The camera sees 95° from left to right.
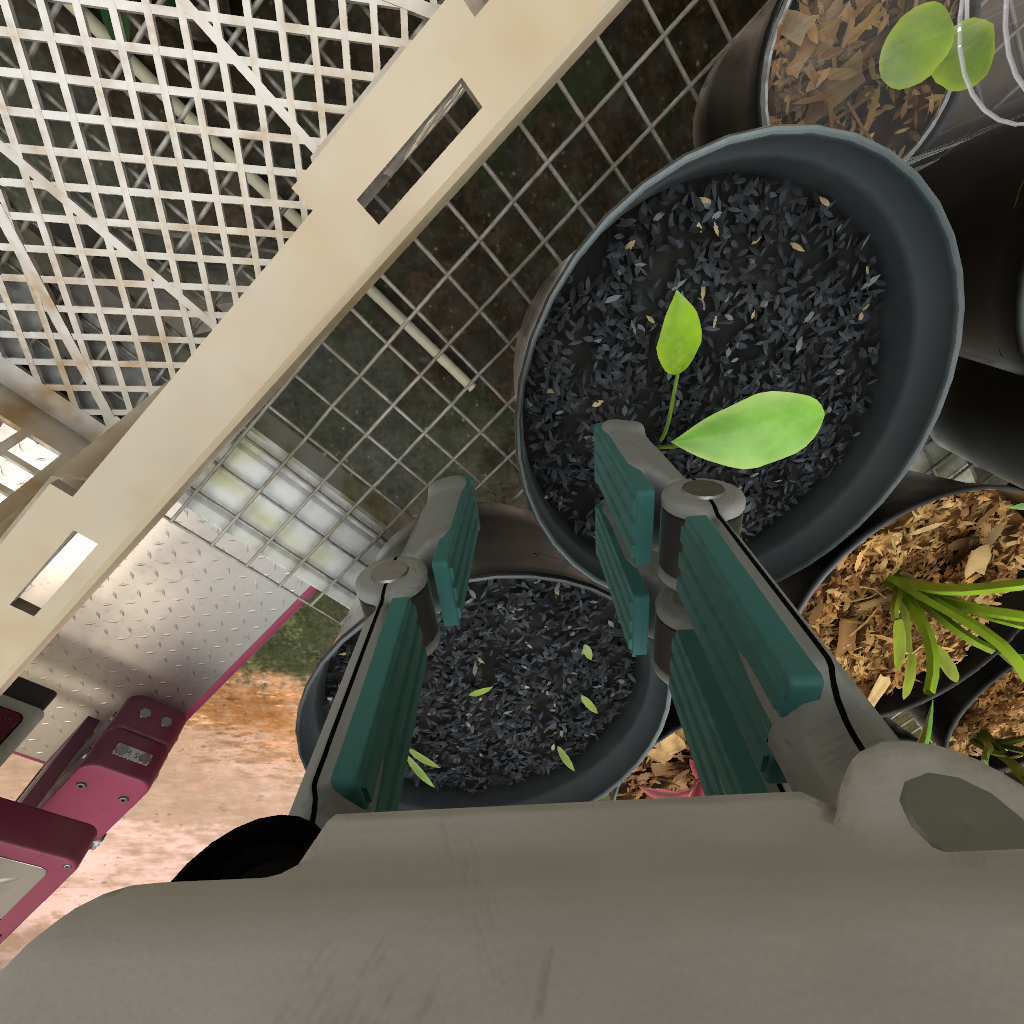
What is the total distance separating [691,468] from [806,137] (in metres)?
0.130

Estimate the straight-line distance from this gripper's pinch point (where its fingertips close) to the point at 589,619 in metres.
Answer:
0.155

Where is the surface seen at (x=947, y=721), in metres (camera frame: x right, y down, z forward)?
(0.296, 0.142, 0.319)

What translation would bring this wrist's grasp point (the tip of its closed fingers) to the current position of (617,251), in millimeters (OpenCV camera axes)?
(34, -106, 54)

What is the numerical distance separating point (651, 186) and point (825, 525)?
7.14 inches

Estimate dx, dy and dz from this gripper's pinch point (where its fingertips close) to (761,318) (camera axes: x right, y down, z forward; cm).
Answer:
(10.1, -8.7, 7.2)

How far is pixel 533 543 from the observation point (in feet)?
0.849

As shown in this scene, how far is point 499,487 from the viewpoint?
1133 millimetres

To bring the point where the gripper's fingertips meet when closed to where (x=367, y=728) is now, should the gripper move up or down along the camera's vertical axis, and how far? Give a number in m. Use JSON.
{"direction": "down", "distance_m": 0.026}

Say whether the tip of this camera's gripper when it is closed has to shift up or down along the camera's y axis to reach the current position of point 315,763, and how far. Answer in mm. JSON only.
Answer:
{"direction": "down", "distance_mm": 31}

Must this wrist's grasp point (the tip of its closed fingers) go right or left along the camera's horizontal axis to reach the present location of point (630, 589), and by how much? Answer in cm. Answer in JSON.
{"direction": "right", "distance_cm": 2.0}

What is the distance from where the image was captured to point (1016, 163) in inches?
7.23

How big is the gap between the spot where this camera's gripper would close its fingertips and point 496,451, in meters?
0.973

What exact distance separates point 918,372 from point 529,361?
0.180 metres

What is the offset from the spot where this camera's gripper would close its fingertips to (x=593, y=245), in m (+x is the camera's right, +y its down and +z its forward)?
(0.025, -0.109, 0.056)

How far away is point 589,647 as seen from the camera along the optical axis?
262 millimetres

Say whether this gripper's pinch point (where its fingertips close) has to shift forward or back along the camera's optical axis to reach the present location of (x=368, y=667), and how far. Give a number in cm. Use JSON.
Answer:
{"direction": "back", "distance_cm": 5.5}

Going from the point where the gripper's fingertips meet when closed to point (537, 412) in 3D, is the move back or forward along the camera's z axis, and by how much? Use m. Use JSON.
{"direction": "forward", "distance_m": 0.080}

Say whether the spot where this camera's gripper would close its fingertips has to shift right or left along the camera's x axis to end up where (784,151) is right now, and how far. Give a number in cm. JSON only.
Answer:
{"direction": "right", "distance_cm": 8.8}

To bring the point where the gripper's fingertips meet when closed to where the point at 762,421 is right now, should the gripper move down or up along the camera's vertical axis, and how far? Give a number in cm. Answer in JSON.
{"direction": "up", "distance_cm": 3.7}
